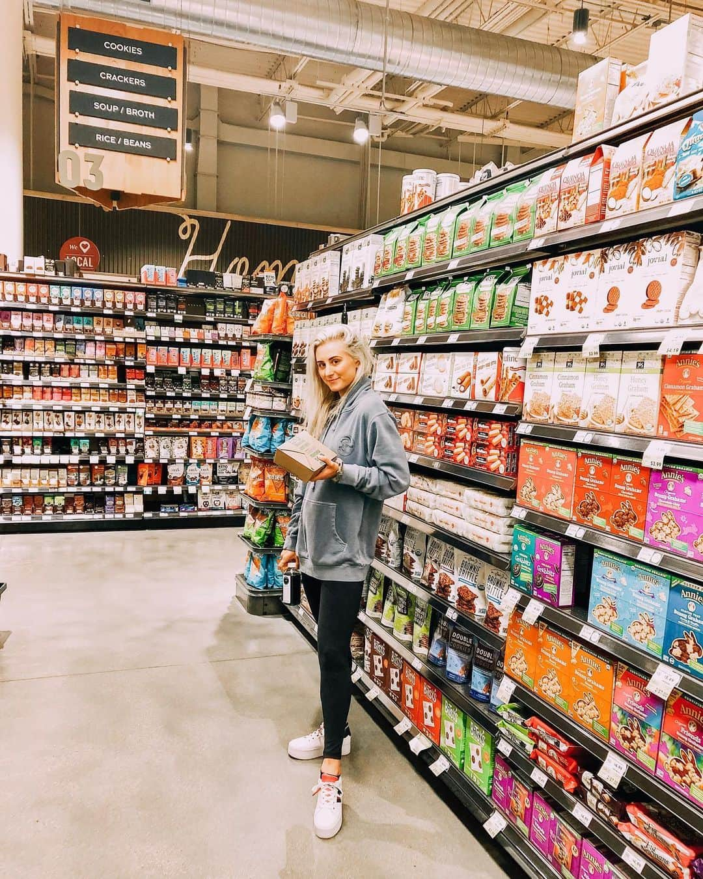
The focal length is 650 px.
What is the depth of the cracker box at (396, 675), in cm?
331.6
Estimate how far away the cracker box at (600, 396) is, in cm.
207.2
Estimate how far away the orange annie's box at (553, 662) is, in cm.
222.9
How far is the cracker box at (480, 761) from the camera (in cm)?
262.7
